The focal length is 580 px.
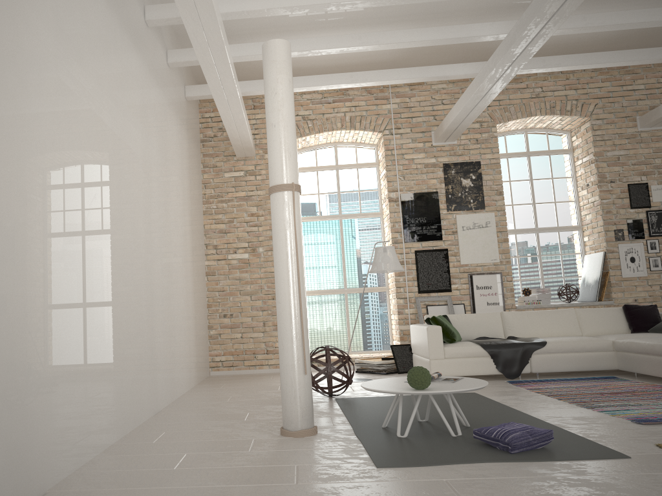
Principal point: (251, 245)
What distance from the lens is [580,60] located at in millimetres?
7940

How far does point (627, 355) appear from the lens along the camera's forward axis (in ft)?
21.1

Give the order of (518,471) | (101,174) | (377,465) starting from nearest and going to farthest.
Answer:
(518,471) < (377,465) < (101,174)

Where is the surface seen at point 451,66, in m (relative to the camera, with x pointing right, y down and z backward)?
(2.80, -2.51, -8.08)

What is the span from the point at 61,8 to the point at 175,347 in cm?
402

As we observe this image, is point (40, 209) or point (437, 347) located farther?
point (437, 347)

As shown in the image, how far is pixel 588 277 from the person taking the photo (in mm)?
9141

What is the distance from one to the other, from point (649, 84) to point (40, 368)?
32.8 ft

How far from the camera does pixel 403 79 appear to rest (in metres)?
8.13

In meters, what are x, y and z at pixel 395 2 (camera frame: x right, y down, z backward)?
(1.51, -2.55, -6.05)

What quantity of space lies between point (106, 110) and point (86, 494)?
2.92 meters

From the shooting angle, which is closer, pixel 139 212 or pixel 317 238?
pixel 139 212

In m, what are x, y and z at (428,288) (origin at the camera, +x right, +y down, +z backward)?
(2.75, 0.67, -8.96)

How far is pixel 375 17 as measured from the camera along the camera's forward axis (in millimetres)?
7700

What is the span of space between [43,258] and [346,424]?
2.72 meters

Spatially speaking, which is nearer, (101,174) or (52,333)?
(52,333)

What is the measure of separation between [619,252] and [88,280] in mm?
8282

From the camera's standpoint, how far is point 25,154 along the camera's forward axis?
3.19 m

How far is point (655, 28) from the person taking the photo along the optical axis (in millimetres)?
8428

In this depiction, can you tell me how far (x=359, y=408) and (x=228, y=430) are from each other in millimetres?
1346

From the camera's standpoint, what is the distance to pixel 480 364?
6764mm

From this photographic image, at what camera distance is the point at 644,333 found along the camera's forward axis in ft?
22.9

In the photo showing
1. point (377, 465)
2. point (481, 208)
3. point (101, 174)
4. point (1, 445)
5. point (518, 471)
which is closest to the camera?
point (1, 445)
